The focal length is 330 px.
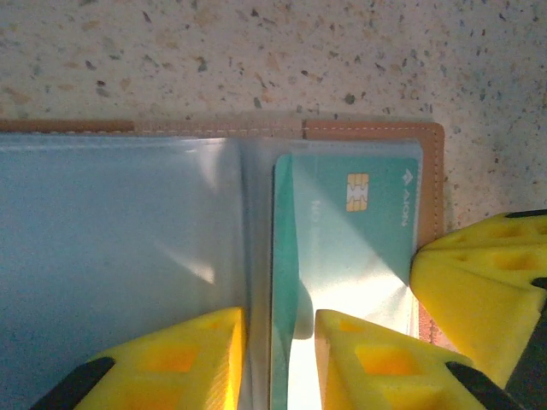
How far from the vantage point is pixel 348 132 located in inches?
4.03

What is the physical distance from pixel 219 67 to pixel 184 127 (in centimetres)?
1.8

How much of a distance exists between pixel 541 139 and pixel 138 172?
0.549 feet

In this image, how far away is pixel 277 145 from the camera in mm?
91

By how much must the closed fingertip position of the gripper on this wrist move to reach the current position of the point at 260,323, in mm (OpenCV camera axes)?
(-5, 0, 3)

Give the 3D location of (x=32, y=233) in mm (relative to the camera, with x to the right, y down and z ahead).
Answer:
(-52, 6, 71)

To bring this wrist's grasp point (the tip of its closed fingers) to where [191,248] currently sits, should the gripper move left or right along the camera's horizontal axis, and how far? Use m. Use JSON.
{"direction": "left", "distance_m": 0.022}

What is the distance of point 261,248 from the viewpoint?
9.2cm

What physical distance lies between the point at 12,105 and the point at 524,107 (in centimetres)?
17.6

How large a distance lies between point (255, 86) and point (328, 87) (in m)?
0.024

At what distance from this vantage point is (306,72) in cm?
9.6

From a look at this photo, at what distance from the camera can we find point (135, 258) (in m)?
0.080

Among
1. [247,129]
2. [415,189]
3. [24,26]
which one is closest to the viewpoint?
[24,26]

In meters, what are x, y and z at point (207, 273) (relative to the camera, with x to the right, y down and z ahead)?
(-0.018, 0.018, 0.088)

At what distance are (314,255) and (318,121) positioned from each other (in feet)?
0.130

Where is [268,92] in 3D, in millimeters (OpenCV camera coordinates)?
(-1, -31, 92)

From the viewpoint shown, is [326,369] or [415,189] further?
[415,189]

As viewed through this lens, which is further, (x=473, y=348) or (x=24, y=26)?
(x=473, y=348)

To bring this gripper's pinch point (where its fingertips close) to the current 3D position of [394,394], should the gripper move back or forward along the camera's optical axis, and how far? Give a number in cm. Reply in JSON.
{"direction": "back", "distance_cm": 3.5}

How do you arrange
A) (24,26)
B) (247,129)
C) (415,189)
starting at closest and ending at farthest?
1. (24,26)
2. (247,129)
3. (415,189)

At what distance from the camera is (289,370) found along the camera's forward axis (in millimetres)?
102

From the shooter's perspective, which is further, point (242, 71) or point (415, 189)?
point (415, 189)

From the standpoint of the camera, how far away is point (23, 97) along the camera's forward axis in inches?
2.74

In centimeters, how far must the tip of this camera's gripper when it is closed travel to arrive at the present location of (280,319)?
0.3

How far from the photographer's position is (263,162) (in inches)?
3.52

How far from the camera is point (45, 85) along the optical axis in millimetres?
71

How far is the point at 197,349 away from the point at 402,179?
8.0 cm
